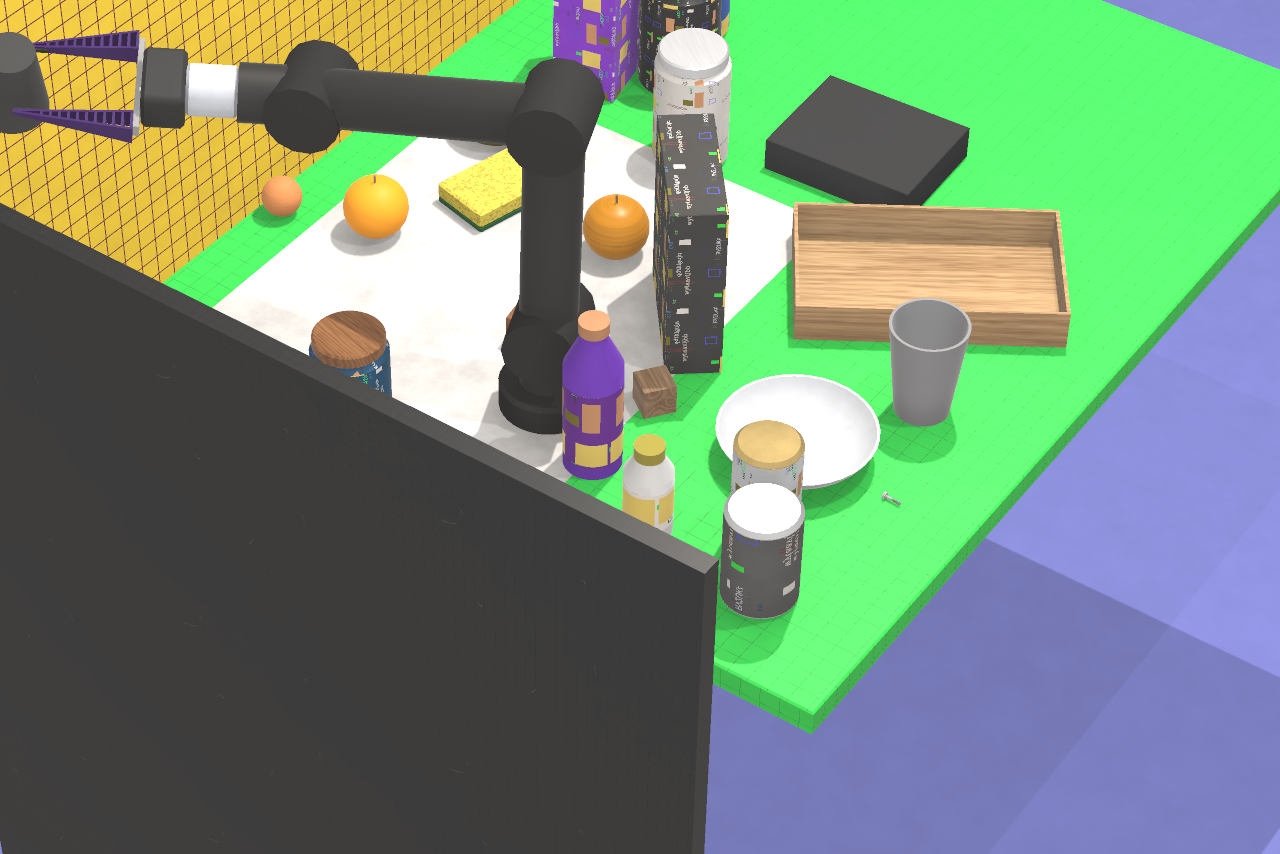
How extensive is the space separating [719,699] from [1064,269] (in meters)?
1.04

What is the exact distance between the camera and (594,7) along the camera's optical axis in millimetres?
3470

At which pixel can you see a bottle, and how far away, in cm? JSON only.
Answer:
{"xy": [649, 483], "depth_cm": 298.7}

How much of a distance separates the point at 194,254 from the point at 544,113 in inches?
38.05

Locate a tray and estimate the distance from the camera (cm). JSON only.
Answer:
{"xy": [929, 261], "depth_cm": 334.9}

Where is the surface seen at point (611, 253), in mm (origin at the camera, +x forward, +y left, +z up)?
(3315, 29, 178)

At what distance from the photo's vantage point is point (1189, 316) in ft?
15.42

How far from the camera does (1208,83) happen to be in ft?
11.79

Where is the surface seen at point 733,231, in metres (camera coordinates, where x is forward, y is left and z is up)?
(3.384, -0.098, 0.205)

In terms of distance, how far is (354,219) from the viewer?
3.33 meters

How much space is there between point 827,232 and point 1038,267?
22.2 centimetres

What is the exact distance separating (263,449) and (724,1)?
1.05m

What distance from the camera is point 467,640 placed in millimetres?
2754

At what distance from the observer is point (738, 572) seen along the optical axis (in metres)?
2.93

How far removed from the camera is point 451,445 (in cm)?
261.3

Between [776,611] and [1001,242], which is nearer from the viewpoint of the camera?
[776,611]

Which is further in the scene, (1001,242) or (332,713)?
(1001,242)

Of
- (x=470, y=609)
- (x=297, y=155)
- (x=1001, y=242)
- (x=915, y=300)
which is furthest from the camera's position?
(x=297, y=155)

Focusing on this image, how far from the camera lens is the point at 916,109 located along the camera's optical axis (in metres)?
3.48
